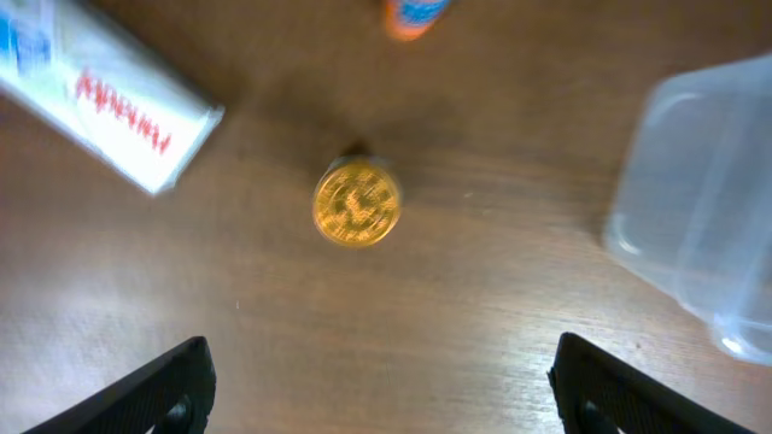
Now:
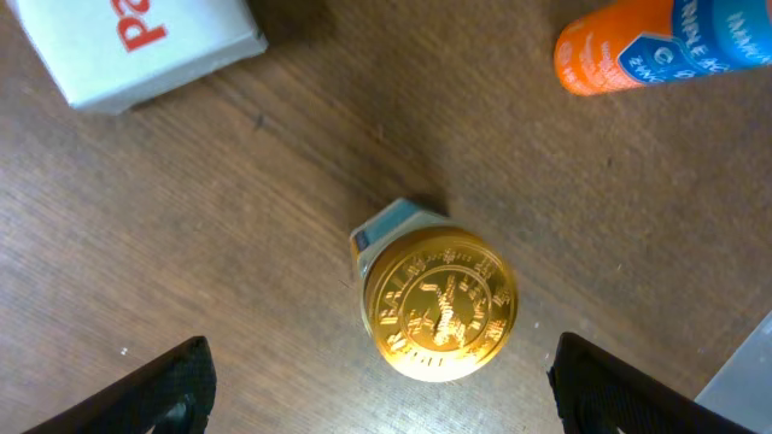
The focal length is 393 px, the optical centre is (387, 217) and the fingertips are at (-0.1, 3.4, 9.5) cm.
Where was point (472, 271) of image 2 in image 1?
[358, 182]
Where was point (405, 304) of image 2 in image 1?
[332, 211]
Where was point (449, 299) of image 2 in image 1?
[351, 201]
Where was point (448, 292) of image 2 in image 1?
[349, 198]
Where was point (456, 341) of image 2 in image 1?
[367, 220]
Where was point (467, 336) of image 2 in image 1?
[372, 216]
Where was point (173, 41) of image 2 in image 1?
[177, 139]
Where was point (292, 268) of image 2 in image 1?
[299, 226]
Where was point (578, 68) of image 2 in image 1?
[397, 24]
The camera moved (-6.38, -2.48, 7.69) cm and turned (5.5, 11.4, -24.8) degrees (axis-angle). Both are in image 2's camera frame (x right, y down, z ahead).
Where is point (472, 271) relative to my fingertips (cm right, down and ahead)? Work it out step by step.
Same point in image 1: (358, 182)
Lens distortion: small
With the camera's turn undone = (358, 182) rotated by (-5.5, -11.4, 24.8) degrees = (290, 192)
Disparity in x = 290 - 472 = -182 px
Pixels from centre = 290 - 387 = -97 px
Depth = (focal length × move right - pixels from centre × move ahead) / disparity = (393 × (-6.38) - (-97) × 7.69) / (-182) = (-2507.34 - (-745.93)) / (-182) = -1761.41 / (-182) = 9.7 cm
Right of the camera = (x - centre x) × depth / focal length = (472 - 387) × 9.7 / 393 = 2.1 cm
Down from the camera = (y - centre y) × depth / focal length = (271 - 217) × 9.7 / 393 = 1.3 cm
Offset = (right, down, depth) - fingertips = (2.1, 1.3, 9.7) - (-0.1, 3.4, 9.5) = (2.2, -2.1, 0.2) cm
If I closed now, would that point be between the fingertips? maybe
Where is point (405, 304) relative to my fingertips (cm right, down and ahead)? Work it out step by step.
Same point in image 1: (332, 211)
Lens distortion: small
With the camera's turn undone = (332, 211) rotated by (-5.5, -11.4, 24.8) degrees = (251, 207)
Disparity in x = 251 - 405 = -154 px
Pixels from centre = 251 - 387 = -136 px
Depth = (focal length × move right - pixels from centre × move ahead) / disparity = (393 × (-6.38) - (-136) × 7.69) / (-154) = (-2507.34 - (-1045.84)) / (-154) = -1461.5 / (-154) = 9.5 cm
Right of the camera = (x - centre x) × depth / focal length = (405 - 387) × 9.5 / 393 = 0.4 cm
Down from the camera = (y - centre y) × depth / focal length = (304 - 217) × 9.5 / 393 = 2.1 cm
Offset = (right, down, depth) - fingertips = (0.4, 2.1, 9.5) - (-0.1, 3.4, 9.5) = (0.5, -1.3, 0.0) cm
If I closed now, would that point be between the fingertips? maybe
